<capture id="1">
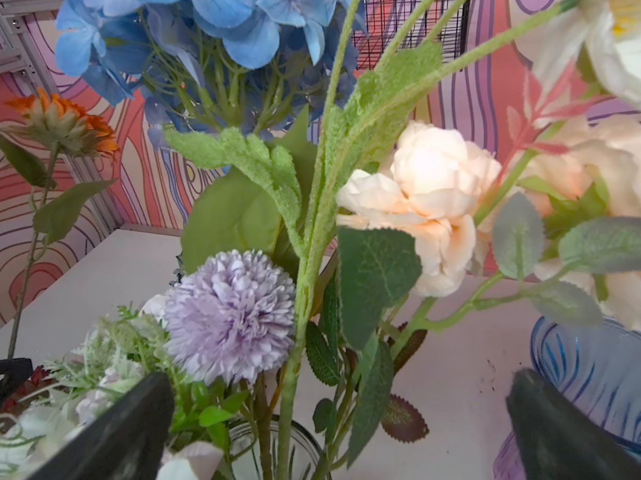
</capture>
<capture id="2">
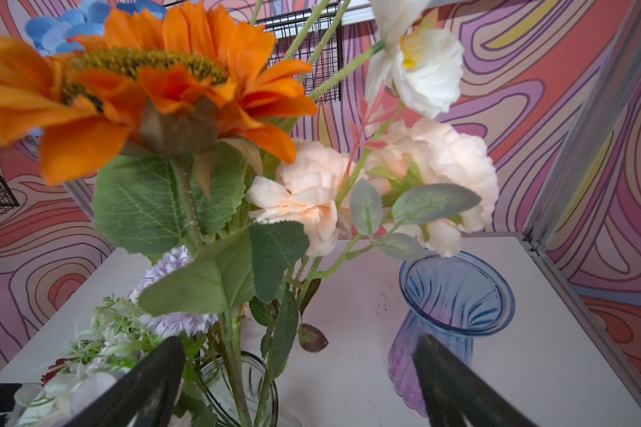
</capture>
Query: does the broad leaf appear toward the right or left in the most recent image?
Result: Right.
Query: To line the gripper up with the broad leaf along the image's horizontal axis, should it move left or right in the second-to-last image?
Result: Right.
